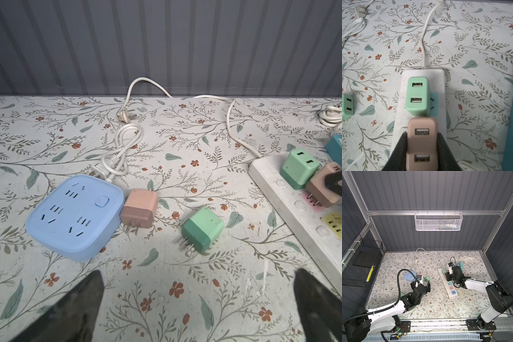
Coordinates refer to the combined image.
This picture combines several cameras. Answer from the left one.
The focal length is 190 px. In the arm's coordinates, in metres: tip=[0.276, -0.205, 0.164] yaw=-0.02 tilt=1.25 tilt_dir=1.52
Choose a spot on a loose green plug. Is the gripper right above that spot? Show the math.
Loose green plug: at (201, 229)
Where the gripper would land: (184, 331)
Offset right in the picture ≈ 0.017 m
Offset up in the picture ≈ 0.094 m
Picture right, in the arm's axes = (cos(yaw), sin(yaw)) = (cos(-0.02), sin(-0.02)) = (1.000, -0.020)
Picture up, in the arm's axes = (-sin(yaw), cos(yaw)) = (0.020, 1.000)
Move = offset right * picture right + offset up * picture up = 0.017 * (1.000, -0.020) + 0.094 * (0.020, 1.000) = (0.019, 0.094) m
Goal = tip + move = (0.276, -0.205) + (0.019, 0.094) = (0.295, -0.111) m
Length of the move = sqrt(0.019^2 + 0.094^2) = 0.096 m
Lined up (within 0.02 m)? 0.096 >= 0.02, so no
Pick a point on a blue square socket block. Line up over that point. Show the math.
Blue square socket block: at (75, 214)
Where the gripper would land: (184, 331)
Offset right in the picture ≈ -0.144 m
Offset up in the picture ≈ 0.108 m
Picture right, in the arm's axes = (cos(yaw), sin(yaw)) = (cos(-0.02), sin(-0.02)) = (1.000, -0.020)
Picture up, in the arm's axes = (-sin(yaw), cos(yaw)) = (0.020, 1.000)
Move = offset right * picture right + offset up * picture up = -0.144 * (1.000, -0.020) + 0.108 * (0.020, 1.000) = (-0.142, 0.111) m
Goal = tip + move = (0.276, -0.205) + (-0.142, 0.111) = (0.134, -0.094) m
Length of the move = sqrt((-0.142)^2 + 0.111^2) = 0.180 m
Already lined up (within 0.02 m)? 0.180 >= 0.02, so no
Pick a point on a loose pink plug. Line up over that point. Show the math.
Loose pink plug: at (138, 207)
Where the gripper would land: (184, 331)
Offset right in the picture ≈ -0.068 m
Offset up in the picture ≈ 0.124 m
Picture right, in the arm's axes = (cos(yaw), sin(yaw)) = (cos(-0.02), sin(-0.02)) = (1.000, -0.020)
Picture up, in the arm's axes = (-sin(yaw), cos(yaw)) = (0.020, 1.000)
Move = offset right * picture right + offset up * picture up = -0.068 * (1.000, -0.020) + 0.124 * (0.020, 1.000) = (-0.066, 0.125) m
Goal = tip + move = (0.276, -0.205) + (-0.066, 0.125) = (0.210, -0.080) m
Length of the move = sqrt((-0.066)^2 + 0.125^2) = 0.141 m
Already lined up (within 0.02 m)? 0.141 >= 0.02, so no
